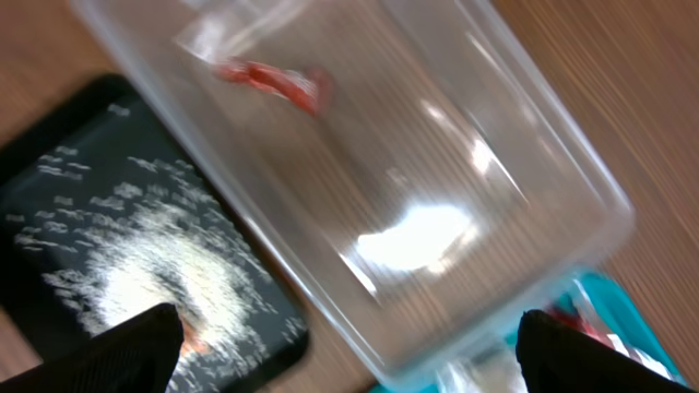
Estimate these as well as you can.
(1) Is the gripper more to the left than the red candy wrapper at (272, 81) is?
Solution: no
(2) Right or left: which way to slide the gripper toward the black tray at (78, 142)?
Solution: left
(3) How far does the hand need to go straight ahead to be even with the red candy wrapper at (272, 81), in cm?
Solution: 24.2
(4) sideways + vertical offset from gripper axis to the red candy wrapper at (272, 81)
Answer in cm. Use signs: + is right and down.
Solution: -6.6, -2.9
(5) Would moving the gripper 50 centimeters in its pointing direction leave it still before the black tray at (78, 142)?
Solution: no
